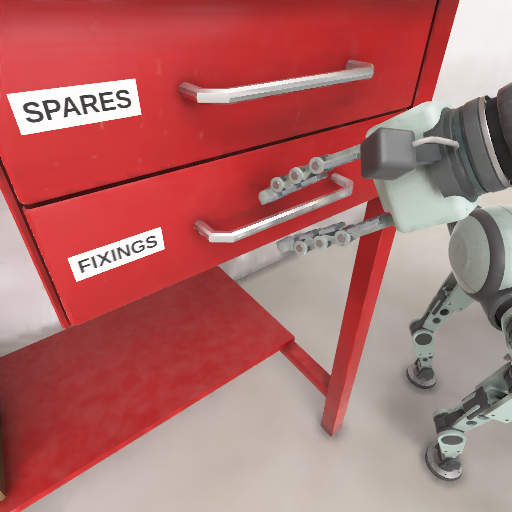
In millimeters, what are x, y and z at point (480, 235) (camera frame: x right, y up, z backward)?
(435, 40, -710)

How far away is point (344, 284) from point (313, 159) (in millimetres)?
1350

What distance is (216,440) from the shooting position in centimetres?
105.4

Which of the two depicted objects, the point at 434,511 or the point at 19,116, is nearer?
the point at 19,116

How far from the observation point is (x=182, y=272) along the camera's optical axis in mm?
396

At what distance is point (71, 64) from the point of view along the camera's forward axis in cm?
24.6

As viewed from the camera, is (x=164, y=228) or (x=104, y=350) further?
(x=104, y=350)

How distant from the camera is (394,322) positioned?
1.430 metres

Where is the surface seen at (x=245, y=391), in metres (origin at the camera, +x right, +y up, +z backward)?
(-0.034, -0.438, -1.182)

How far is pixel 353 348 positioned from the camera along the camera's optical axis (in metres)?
0.831

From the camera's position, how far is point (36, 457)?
82.1 centimetres

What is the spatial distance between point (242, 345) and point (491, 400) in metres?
0.619

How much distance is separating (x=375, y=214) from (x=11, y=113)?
54.7 centimetres

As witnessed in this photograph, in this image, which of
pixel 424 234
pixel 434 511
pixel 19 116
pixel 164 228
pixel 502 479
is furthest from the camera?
pixel 424 234

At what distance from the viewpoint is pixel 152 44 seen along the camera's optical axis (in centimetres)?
27.0

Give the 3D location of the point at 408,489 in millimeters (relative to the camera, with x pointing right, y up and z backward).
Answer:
(398, -609, -955)

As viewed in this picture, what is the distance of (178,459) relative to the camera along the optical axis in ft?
3.318

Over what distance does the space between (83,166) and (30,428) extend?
0.864m

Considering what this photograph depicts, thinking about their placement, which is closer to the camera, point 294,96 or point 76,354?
point 294,96

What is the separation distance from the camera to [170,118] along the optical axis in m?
0.305

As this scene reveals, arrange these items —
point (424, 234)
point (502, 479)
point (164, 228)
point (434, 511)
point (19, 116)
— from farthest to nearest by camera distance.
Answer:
point (424, 234)
point (502, 479)
point (434, 511)
point (164, 228)
point (19, 116)

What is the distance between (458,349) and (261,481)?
843 mm

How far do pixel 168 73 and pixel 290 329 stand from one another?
1205mm
